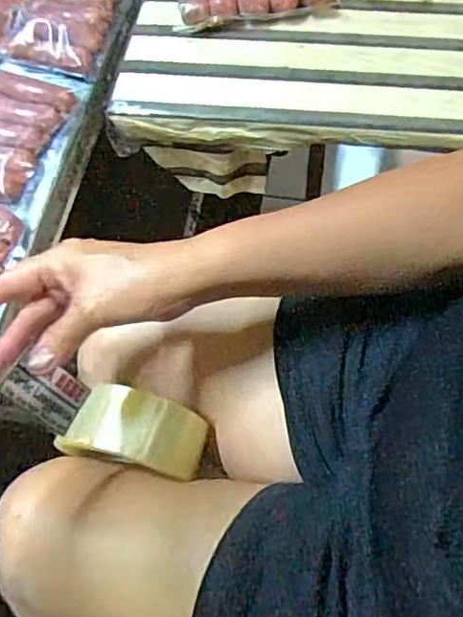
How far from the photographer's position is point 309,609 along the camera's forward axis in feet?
1.304

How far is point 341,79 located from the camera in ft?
1.543

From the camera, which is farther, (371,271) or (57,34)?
(57,34)

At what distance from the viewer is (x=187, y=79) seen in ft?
1.603

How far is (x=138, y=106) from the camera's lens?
1.600ft

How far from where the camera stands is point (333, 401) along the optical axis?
17.67 inches

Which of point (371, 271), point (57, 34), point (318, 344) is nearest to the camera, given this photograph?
point (371, 271)

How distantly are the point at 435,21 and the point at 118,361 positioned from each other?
16.07 inches

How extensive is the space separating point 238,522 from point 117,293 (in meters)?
0.191

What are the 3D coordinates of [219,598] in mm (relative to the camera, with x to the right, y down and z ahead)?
(-3, 187, 422)

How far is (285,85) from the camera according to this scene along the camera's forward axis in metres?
0.473

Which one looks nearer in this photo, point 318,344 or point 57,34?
point 318,344

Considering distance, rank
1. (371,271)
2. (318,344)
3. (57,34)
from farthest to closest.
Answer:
(57,34) > (318,344) > (371,271)

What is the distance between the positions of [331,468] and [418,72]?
0.329 m

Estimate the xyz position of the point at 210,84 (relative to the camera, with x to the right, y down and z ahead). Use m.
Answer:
(-0.016, -0.195, 0.484)

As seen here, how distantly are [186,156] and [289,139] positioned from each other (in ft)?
0.339

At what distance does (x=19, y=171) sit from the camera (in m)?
0.539

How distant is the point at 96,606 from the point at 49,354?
0.607ft

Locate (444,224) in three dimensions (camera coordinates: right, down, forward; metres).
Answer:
(0.139, -0.057, 0.361)

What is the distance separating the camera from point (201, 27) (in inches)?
19.49

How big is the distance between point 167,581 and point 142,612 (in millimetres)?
25

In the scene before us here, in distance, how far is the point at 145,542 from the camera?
17.59 inches
